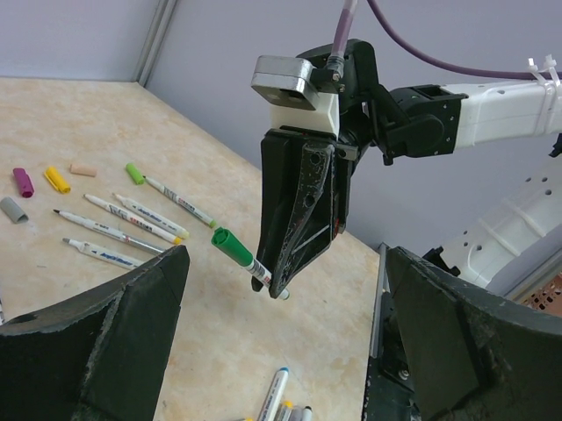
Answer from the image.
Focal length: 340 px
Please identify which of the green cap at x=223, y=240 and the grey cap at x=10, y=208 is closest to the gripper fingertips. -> green cap
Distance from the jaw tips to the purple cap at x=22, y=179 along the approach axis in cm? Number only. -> 19.0
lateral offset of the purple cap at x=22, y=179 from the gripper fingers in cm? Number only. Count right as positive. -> -30.0
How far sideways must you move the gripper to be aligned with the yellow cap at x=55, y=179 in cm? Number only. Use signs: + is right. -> -28.3
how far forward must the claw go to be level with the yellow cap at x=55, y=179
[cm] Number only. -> 21.2
